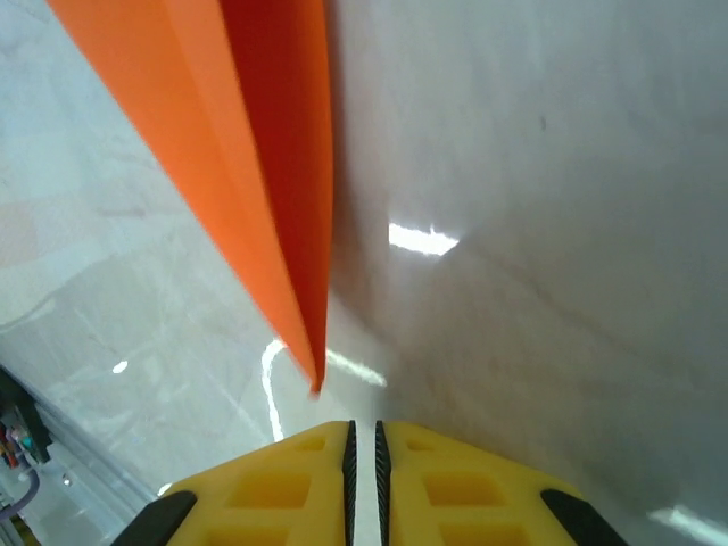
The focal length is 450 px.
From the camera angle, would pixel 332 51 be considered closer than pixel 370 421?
Yes

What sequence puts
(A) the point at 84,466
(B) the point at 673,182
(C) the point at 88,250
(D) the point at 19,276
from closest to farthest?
(B) the point at 673,182
(C) the point at 88,250
(D) the point at 19,276
(A) the point at 84,466

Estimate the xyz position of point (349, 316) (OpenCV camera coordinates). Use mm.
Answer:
(-2, 8, 88)

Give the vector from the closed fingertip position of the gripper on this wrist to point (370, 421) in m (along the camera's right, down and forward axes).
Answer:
(0.001, -0.003, 0.005)

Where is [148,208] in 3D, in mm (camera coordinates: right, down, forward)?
(-55, -17, 116)

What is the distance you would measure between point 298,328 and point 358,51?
0.141ft

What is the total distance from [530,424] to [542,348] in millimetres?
15

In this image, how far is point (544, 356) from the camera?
67 millimetres

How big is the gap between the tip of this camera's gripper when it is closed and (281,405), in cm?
3.3

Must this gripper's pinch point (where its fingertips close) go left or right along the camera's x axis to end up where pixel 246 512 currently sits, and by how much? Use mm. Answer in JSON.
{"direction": "left", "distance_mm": 16}

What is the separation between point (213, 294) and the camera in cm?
11.4

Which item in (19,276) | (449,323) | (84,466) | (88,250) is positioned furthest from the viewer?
(84,466)

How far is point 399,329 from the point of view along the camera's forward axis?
82 mm

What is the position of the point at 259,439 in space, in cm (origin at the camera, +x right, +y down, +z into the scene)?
(-2.9, 4.9, 13.2)

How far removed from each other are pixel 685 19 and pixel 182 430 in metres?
0.178

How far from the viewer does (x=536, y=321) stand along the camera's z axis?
2.56 inches

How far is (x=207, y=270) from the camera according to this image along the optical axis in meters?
0.111

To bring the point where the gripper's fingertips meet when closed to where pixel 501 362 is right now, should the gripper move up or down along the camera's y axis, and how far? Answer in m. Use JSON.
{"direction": "up", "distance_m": 0.021}

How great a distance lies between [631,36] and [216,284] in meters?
0.095

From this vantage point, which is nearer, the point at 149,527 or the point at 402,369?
the point at 149,527

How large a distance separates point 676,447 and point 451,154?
0.166 ft

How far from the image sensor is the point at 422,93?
0.200ft

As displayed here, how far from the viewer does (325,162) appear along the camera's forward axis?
0.067 m

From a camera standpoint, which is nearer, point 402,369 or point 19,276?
point 402,369

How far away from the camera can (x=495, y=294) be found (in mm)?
67

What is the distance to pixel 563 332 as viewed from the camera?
63mm

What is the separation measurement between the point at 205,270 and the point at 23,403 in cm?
30.7
